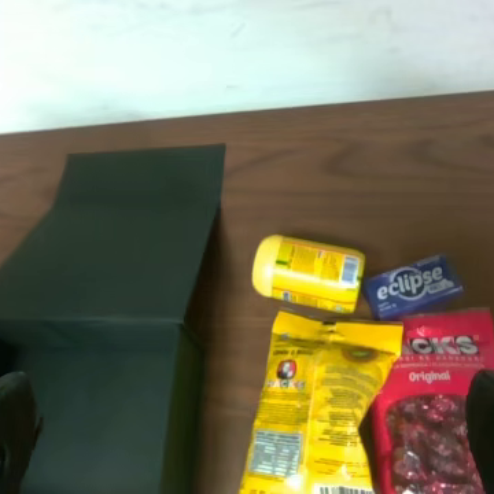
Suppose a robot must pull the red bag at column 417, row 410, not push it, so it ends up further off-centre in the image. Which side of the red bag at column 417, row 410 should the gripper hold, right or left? right
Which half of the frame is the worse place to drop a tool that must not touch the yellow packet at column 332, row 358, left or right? right
